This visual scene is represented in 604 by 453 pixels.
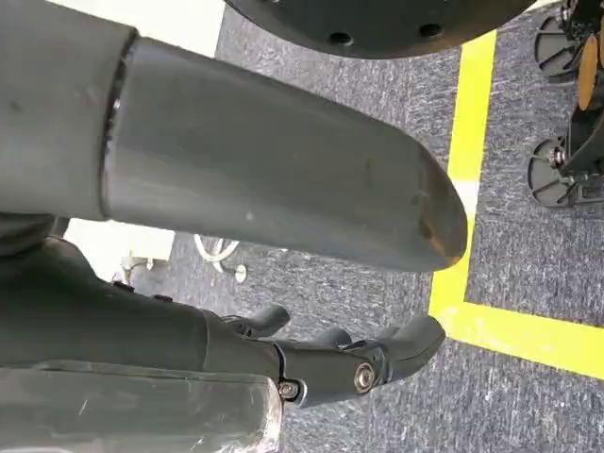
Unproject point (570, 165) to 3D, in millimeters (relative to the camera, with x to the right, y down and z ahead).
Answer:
(324, -74, 469)

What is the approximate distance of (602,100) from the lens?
304 mm

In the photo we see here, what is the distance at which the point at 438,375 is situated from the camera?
66.3 cm

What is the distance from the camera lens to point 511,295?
593mm

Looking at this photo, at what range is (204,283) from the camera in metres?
1.281

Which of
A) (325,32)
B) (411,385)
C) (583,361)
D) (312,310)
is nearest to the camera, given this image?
(325,32)

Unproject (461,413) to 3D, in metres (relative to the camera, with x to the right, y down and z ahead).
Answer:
(0.252, 0.296, 0.622)

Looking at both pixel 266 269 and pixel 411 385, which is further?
pixel 266 269

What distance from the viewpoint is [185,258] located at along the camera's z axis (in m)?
1.398

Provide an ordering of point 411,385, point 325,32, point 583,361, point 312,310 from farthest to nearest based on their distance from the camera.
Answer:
point 312,310
point 411,385
point 583,361
point 325,32

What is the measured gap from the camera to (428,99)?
0.783 m

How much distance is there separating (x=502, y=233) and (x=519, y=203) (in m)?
0.053

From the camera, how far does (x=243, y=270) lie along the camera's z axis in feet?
3.741

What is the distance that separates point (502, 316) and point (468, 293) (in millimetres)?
65

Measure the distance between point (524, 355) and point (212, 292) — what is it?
891 mm

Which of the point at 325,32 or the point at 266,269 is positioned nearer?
the point at 325,32

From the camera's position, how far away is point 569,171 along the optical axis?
1.621ft

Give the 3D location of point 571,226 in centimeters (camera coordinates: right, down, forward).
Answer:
(37.8, 0.0, 54.4)

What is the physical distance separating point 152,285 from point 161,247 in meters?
0.145

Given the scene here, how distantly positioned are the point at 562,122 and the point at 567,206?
132 mm

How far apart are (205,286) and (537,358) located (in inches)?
37.63

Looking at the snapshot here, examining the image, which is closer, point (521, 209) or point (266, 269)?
point (521, 209)

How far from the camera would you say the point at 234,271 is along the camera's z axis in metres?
1.170
